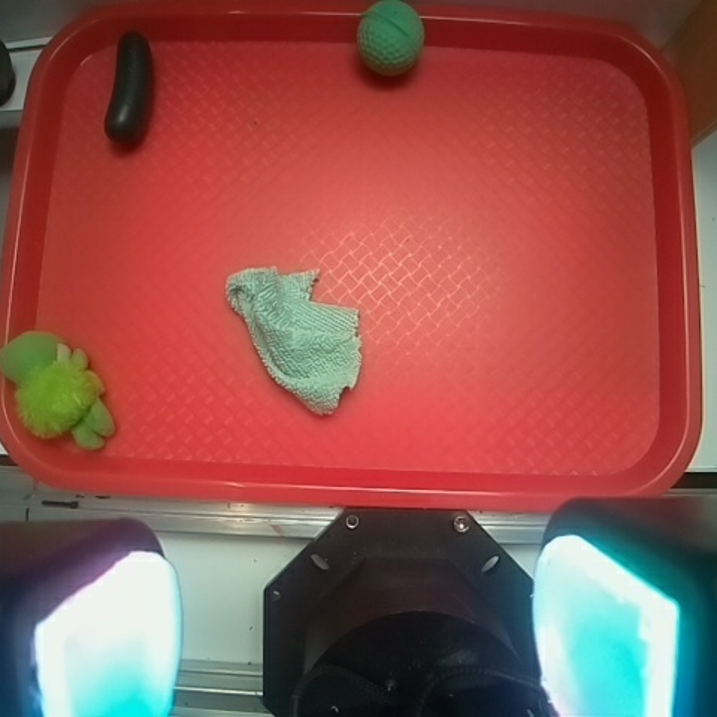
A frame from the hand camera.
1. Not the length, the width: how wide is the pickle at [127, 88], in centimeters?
2.4 centimeters
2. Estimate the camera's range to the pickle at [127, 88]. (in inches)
11.7 inches
